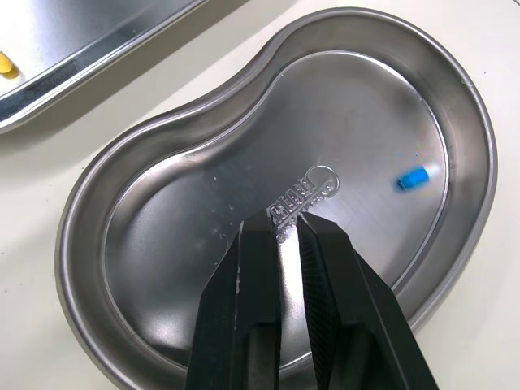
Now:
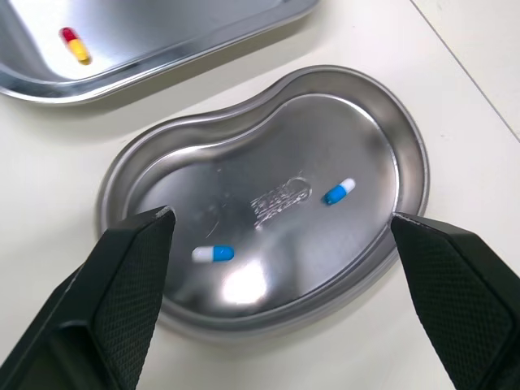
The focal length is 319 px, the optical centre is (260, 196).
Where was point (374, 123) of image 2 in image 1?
[398, 75]
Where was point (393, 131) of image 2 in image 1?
[426, 79]
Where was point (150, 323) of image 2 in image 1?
on the gripper
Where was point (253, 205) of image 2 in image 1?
[269, 214]
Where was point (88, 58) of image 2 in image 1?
[13, 68]
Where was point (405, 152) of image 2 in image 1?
[446, 103]
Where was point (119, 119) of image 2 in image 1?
[70, 140]
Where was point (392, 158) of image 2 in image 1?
[431, 115]
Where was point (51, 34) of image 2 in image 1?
out of view
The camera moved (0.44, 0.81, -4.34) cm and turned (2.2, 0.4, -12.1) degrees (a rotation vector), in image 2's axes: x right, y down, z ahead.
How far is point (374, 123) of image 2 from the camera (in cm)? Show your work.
Same point in image 1: (398, 75)
Lens distortion: small
With the camera's turn undone = (398, 75) rotated by (-2.2, -0.4, 12.1) degrees = (414, 120)
Disparity in x = 414 - 374 = 40 px
Pixels from centre = 414 - 260 = 154 px
Depth = (focal length * move right - pixels from centre * move ahead) / disparity = (319 * 0.44 - 154 * (-4.34)) / 40 = (140.36 - (-668.36)) / 40 = 808.72 / 40 = 20.2 cm
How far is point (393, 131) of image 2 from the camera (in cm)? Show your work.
Same point in image 1: (426, 79)
Lens distortion: small
With the camera's turn undone = (426, 79) rotated by (-2.2, -0.4, 12.1) degrees = (441, 129)
Disparity in x = 441 - 393 = 48 px
Pixels from centre = 441 - 260 = 181 px
Depth = (focal length * move right - pixels from centre * move ahead) / disparity = (319 * 0.44 - 181 * (-4.34)) / 48 = (140.36 - (-785.54)) / 48 = 925.9 / 48 = 19.3 cm
